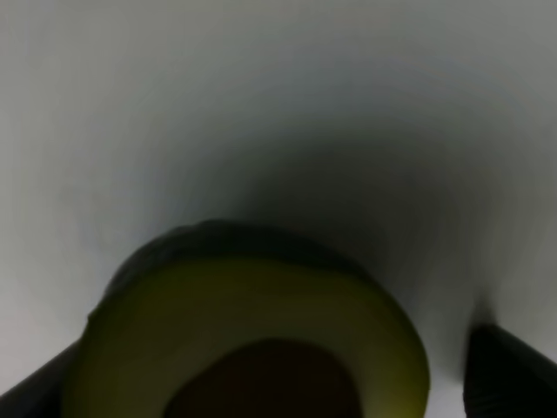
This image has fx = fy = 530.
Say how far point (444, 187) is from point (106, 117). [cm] 7.3 cm.
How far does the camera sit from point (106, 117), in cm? 11.4 cm.
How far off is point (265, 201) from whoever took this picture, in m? 0.119 m.
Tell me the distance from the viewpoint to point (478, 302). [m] 0.121 m.
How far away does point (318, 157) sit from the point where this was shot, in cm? 11.3 cm.
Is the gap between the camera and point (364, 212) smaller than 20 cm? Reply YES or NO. YES.
